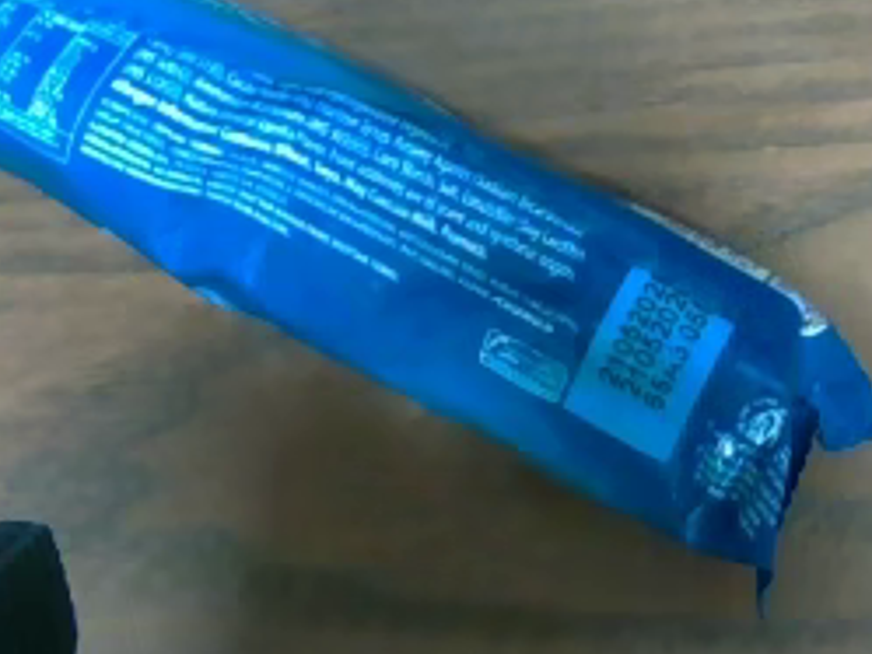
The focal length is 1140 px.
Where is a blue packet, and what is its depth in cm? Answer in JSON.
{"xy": [569, 323], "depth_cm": 16.5}
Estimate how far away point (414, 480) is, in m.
0.195
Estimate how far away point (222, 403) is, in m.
0.200
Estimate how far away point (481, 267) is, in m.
0.169
